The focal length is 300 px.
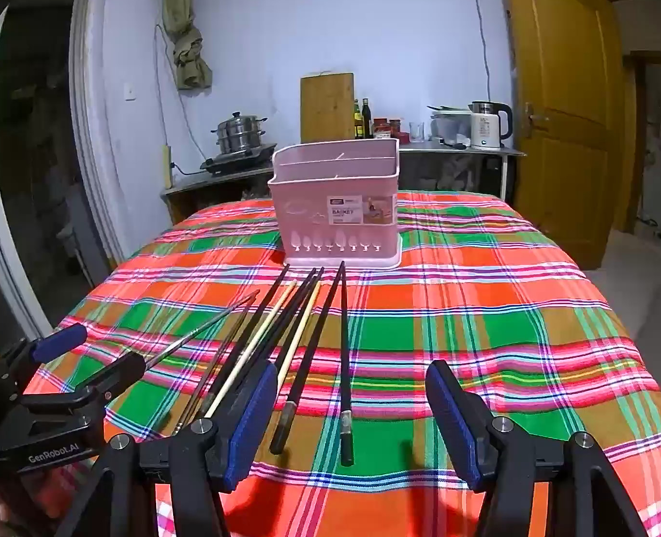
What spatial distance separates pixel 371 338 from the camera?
0.241 meters

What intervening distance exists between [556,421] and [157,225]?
1.675 m

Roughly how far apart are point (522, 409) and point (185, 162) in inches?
73.85

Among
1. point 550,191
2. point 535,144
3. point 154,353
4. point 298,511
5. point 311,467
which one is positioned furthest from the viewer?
point 550,191

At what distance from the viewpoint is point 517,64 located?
3.329 ft

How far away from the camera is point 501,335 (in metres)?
0.212

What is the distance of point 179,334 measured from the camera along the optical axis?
0.278 m

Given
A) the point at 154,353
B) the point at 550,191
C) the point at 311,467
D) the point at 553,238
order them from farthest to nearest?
the point at 553,238, the point at 550,191, the point at 154,353, the point at 311,467

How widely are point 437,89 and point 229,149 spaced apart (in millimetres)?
1201

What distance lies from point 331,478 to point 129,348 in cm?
25.8

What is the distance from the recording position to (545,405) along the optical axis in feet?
0.485

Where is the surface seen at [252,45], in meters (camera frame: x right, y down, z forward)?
(-0.498, -1.371, 1.397)

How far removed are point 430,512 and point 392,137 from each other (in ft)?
5.405

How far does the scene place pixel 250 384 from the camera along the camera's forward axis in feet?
0.308

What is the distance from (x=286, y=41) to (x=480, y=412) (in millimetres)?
1945

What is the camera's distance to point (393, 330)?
9.70 inches

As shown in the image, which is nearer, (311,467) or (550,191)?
(311,467)

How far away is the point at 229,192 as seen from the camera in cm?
152.3

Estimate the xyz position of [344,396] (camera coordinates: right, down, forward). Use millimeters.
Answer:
(9, 88, 191)

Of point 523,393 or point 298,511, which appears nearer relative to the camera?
point 298,511

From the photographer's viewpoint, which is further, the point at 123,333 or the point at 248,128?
the point at 248,128

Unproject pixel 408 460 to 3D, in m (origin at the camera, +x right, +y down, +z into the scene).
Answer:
(0.043, 0.108, 0.138)

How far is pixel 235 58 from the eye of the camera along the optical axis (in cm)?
144.0
